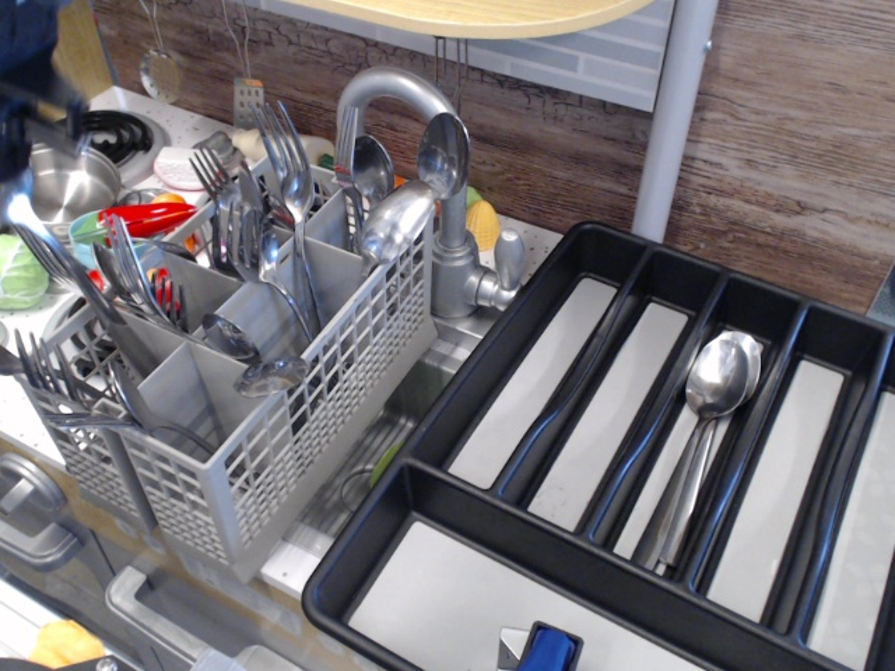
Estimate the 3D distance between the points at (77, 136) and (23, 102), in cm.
2.7
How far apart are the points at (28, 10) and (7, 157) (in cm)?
7.2
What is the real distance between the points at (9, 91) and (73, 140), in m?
0.03
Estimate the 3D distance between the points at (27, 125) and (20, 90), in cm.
2.0
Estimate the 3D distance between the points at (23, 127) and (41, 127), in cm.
1.0
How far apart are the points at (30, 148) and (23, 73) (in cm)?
4.8
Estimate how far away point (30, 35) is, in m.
0.36
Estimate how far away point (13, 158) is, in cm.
39.3
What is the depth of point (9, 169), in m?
0.39
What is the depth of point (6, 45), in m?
0.34
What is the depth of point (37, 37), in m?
0.36
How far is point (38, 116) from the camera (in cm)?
36.3
